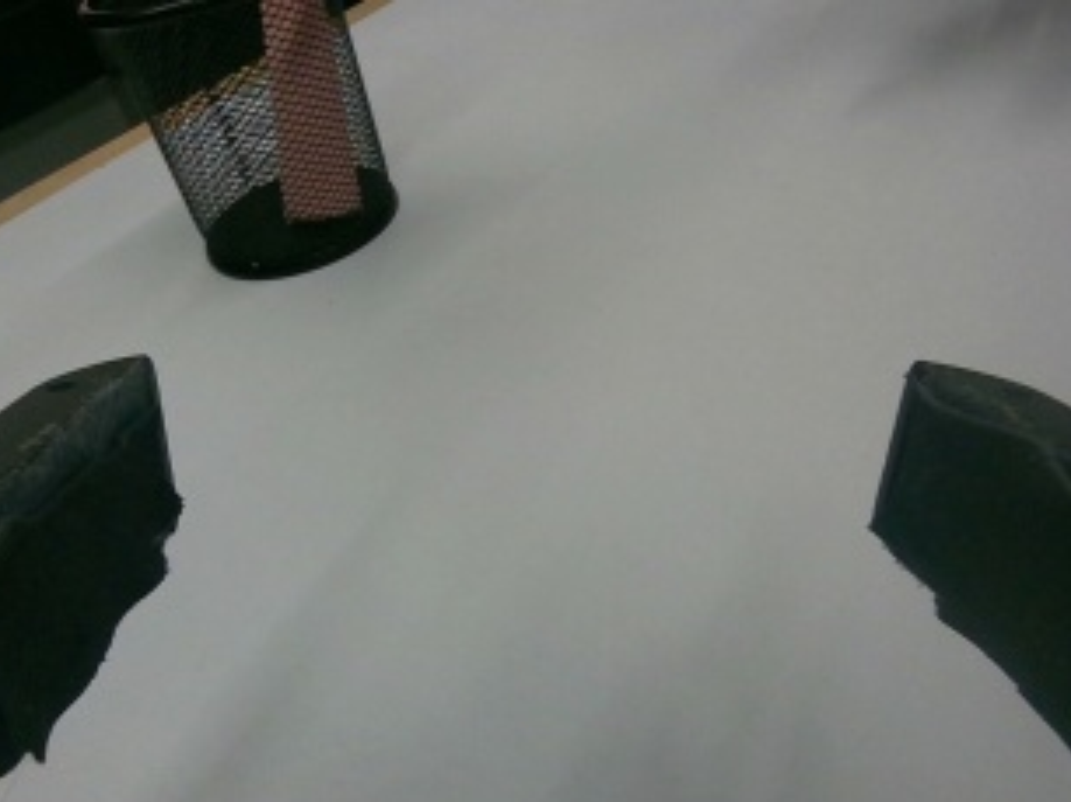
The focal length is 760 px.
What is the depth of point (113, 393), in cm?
8.3
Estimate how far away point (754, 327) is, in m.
0.217
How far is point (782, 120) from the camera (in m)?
0.312
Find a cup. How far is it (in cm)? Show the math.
Location: (250, 134)
Endpoints: (159, 146), (364, 87)
Size in the image = sqrt((364 - 159)^2 + (146 - 87)^2) = 213 px
Real size: about 7.8 cm
Depth = focal length * real size / size in the image = 760 * 7.8 / 213 = 27.8 cm
